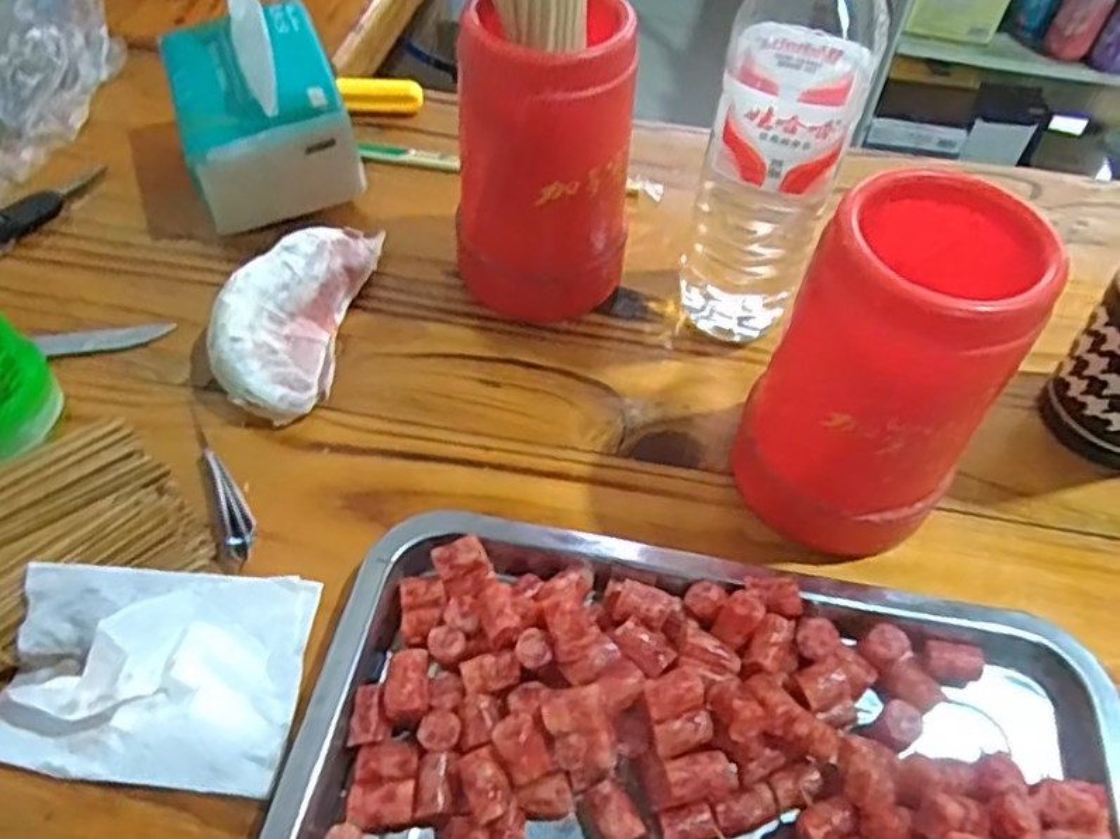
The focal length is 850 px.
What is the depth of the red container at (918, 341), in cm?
34.7
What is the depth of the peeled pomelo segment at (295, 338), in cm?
44.8
